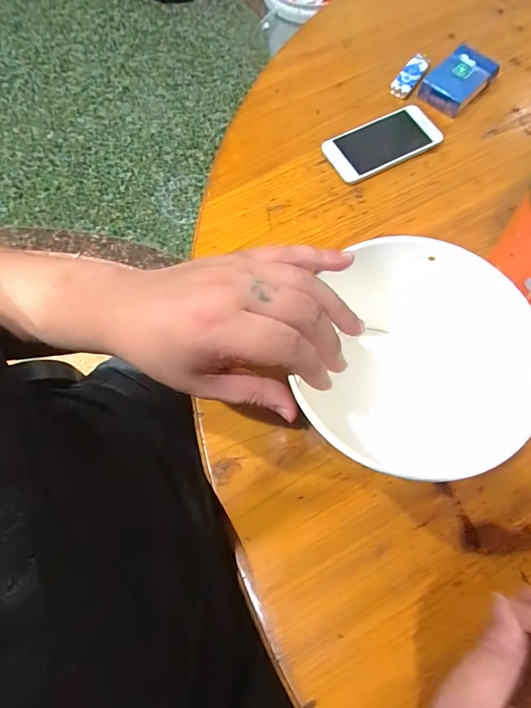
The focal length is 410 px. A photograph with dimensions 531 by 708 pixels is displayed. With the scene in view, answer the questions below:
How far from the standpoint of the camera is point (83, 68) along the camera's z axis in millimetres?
1566

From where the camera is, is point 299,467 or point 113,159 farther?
point 113,159

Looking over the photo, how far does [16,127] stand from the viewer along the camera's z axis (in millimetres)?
1461

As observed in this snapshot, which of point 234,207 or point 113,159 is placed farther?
point 113,159

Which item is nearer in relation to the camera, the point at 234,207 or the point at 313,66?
the point at 234,207

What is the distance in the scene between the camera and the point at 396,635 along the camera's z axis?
12.61 inches

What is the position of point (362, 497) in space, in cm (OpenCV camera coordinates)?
(8.4, 12.5, 35.3)

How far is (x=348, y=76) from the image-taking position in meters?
0.508

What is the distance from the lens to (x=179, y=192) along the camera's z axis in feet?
4.501

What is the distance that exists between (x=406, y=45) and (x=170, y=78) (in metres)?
1.317

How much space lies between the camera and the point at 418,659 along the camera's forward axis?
0.316 m

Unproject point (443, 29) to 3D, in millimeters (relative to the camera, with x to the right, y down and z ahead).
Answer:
(239, -435, 543)

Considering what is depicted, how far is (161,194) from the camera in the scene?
54.18 inches

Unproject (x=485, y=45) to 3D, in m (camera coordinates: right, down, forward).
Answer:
(0.284, -0.398, 0.522)

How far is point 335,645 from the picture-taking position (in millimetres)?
319

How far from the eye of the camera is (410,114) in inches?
18.70

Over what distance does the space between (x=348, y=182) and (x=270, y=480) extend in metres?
0.333

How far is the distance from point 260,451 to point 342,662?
6.81 inches

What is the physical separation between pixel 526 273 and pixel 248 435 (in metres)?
0.269

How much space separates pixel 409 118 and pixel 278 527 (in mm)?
470

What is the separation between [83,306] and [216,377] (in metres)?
0.100

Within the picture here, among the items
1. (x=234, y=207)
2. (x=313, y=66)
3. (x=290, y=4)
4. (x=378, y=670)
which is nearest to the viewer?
(x=378, y=670)

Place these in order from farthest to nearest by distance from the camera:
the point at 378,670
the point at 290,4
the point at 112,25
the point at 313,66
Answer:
the point at 112,25 > the point at 290,4 > the point at 313,66 > the point at 378,670
